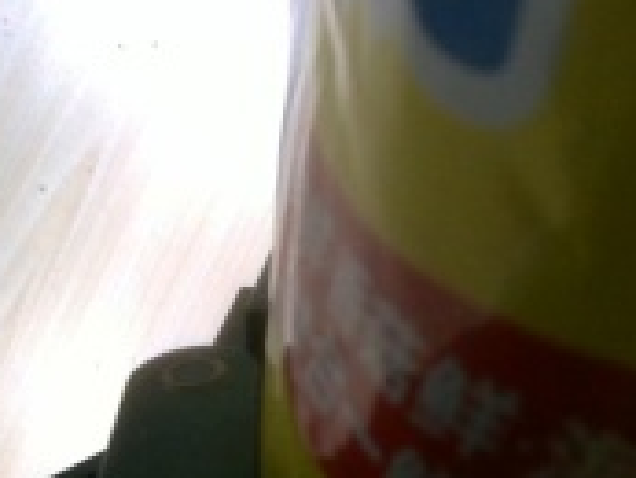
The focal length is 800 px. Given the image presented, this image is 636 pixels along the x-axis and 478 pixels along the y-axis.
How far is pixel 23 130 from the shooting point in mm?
236

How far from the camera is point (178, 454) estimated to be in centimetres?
7.5

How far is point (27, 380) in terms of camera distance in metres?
0.31

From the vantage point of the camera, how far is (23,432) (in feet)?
1.05

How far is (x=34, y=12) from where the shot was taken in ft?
0.71

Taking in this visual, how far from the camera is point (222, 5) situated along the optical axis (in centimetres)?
28.7
